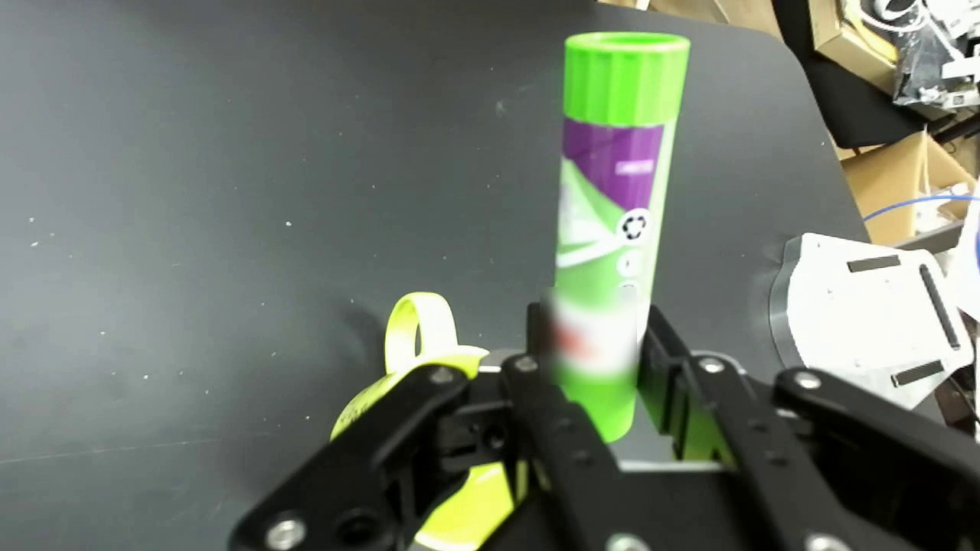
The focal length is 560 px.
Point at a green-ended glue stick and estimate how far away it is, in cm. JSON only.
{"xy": [624, 66], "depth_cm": 11.4}
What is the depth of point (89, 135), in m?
0.306
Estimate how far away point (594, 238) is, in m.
0.133
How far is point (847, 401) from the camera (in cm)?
11.3
